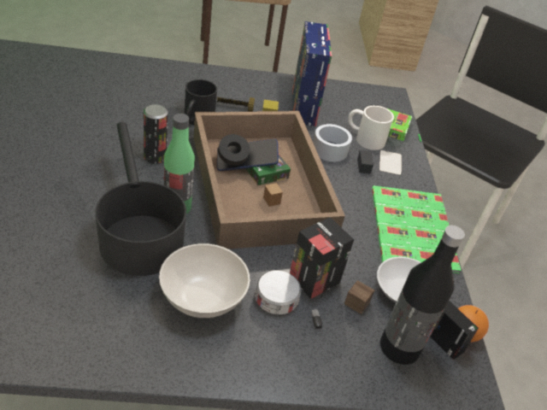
Prompt: Of the book at (x=409, y=224) and the box at (x=399, y=125), is the latter farther from the camera?
Response: yes

Prompt: If you measured from the camera, how much farther would the spot at pixel (x=362, y=90) be than the spot at pixel (x=351, y=181), in centimetres? No need to be exact.
Response: 33 cm

Prompt: Which lies at the greater depth: the spot at pixel (x=167, y=331) or the spot at pixel (x=540, y=371)?
Response: the spot at pixel (x=540, y=371)

Prompt: What is the true 3D distance from the book at (x=409, y=224) to the box at (x=399, y=125), in centimetres? No need to be exact.
Response: 37 cm

Prompt: If I'm looking through this camera, how far away is the spot at pixel (x=26, y=354), in centimetres? No need to be exact.
Response: 100 cm

Prompt: distance from camera to the spot at pixel (x=297, y=260), in centimetres? No need to be exact.
Response: 116 cm

Prompt: Give me the depth of the spot at pixel (x=260, y=245). Report lengths in centimetres. No need to be exact.
Response: 125 cm

Prompt: Distance from the spot at pixel (x=362, y=90) to the spot at pixel (x=260, y=245), in centimetres? No need to be exact.
Response: 74 cm

